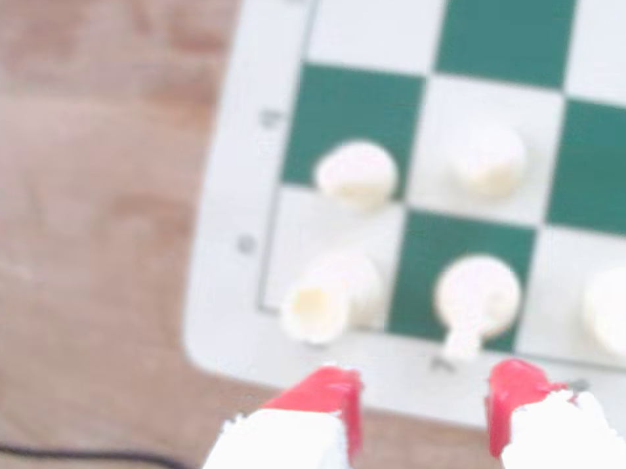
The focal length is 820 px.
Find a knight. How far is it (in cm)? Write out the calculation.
Location: (476, 293)
Edges: (474, 254), (480, 352)
Size in the image = sqrt((480 - 474)**2 + (352 - 254)**2) = 98 px
Real size ~ 2.6 cm
Depth = focal length * real size / size in the image = 820 * 2.6 / 98 = 21.8 cm
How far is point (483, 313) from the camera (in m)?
0.21
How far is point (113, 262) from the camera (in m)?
0.24
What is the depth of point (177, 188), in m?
0.23
